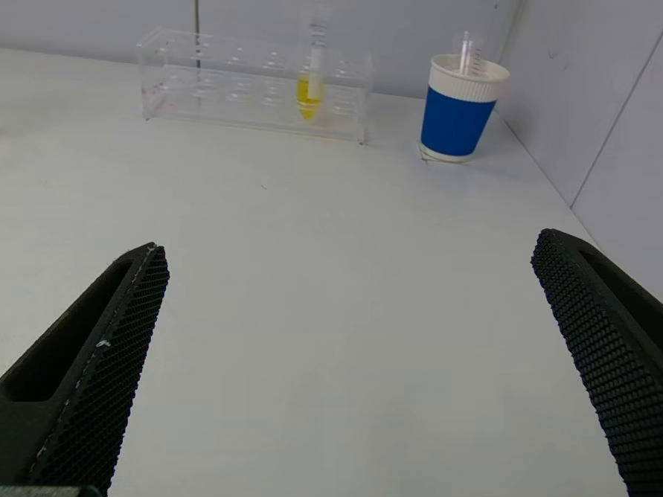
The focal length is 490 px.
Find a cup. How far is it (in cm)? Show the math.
Position in the image: (462, 94)
Edges: (451, 161), (468, 75)
Size in the image = sqrt((468 - 451)^2 + (161 - 75)^2) = 88 px
Actual size ≈ 8.8 cm
Distance from the camera = focal length * actual size / size in the image = 490 * 8.8 / 88 = 49.0 cm
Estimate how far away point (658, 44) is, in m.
0.37
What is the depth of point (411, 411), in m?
0.26
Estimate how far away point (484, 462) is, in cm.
24.1
